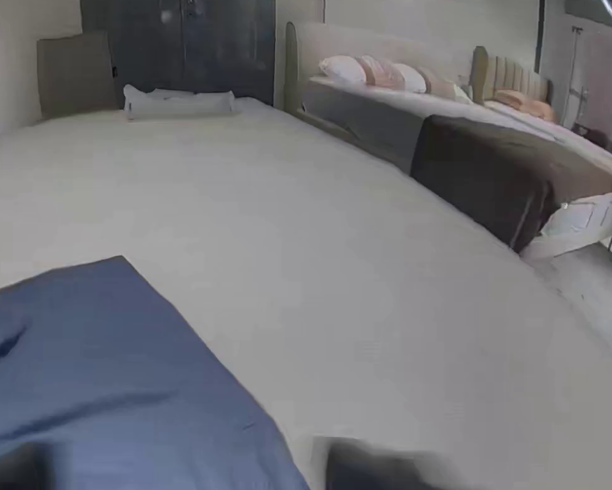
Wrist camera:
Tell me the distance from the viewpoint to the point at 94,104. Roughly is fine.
Around 142 cm.

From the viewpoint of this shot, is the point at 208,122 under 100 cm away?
yes

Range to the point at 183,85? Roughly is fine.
Estimated at 245 cm.

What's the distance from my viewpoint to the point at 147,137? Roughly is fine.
The camera is 69 cm from the point at 147,137.

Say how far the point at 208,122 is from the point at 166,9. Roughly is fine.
Around 202 cm.

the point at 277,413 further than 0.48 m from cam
no

